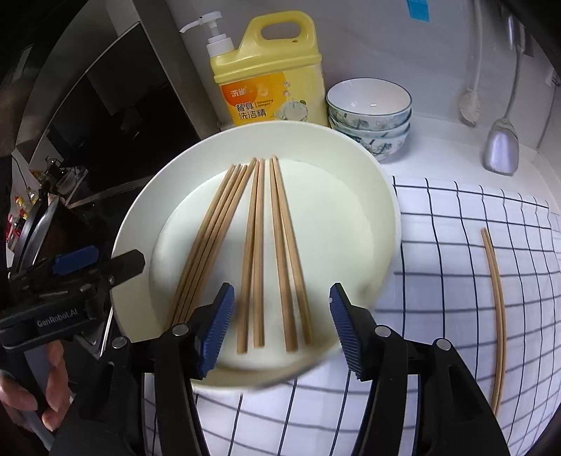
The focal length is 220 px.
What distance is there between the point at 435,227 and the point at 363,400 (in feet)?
0.66

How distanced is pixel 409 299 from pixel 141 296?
0.28 meters

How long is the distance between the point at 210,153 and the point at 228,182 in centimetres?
5.3

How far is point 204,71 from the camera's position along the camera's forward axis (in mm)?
267

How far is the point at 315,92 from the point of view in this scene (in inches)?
8.90

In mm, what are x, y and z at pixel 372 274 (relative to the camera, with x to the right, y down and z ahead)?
(79, 30, 175)

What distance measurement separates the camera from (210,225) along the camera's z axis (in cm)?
24.1

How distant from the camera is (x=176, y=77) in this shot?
224mm

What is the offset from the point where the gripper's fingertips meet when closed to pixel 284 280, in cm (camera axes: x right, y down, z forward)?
(0.1, 0.0, 6.1)

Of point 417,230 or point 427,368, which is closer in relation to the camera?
point 427,368

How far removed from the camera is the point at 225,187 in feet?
0.90

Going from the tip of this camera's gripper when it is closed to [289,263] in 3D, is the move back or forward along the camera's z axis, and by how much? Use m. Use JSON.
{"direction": "forward", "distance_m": 0.072}

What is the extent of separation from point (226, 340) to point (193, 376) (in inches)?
4.78

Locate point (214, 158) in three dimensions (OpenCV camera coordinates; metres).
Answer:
(-0.094, -0.114, 0.277)

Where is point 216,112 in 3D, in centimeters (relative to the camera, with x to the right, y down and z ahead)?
(-12.4, -23.9, 34.4)

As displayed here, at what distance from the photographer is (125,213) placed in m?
0.37

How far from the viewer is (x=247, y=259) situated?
20.9cm

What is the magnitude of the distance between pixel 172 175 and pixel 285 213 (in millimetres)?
166

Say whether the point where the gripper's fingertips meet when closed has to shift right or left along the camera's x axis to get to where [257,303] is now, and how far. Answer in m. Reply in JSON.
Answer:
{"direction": "left", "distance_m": 0.023}

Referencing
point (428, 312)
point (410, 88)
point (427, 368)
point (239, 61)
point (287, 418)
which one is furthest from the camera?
point (410, 88)

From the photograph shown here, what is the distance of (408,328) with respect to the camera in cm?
16.4

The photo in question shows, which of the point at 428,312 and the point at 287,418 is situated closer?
the point at 287,418

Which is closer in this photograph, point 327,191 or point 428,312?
point 428,312

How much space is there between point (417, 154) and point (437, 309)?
0.24 metres

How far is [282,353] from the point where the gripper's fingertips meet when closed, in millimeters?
64

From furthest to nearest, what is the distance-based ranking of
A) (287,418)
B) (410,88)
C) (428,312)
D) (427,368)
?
(410,88), (428,312), (287,418), (427,368)

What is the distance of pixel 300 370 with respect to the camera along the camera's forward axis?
0.338ft
